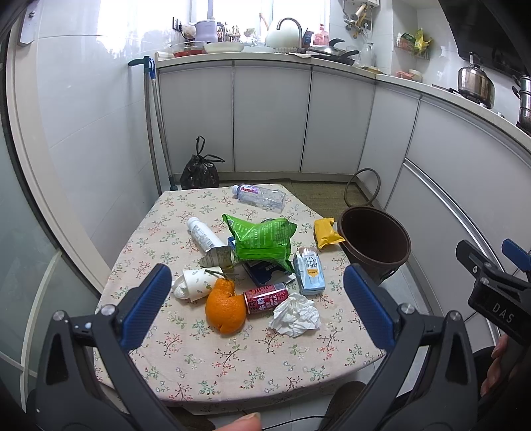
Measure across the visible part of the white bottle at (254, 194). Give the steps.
Real span ≈ 18.2 cm
Edges: (232, 189), (284, 203)
Span in the image = √((284 - 232)² + (203 - 189)²) = 54 px
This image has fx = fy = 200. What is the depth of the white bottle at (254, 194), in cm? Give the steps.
Depth = focal length × real span / span in the image = 200 × 18.2 / 54 = 67.4 cm
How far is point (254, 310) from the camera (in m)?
0.357
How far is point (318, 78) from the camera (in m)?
0.868
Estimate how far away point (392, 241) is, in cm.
58.8
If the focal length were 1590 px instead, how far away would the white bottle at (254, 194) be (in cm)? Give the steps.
Depth = focal length × real span / span in the image = 1590 × 18.2 / 54 = 535.9 cm
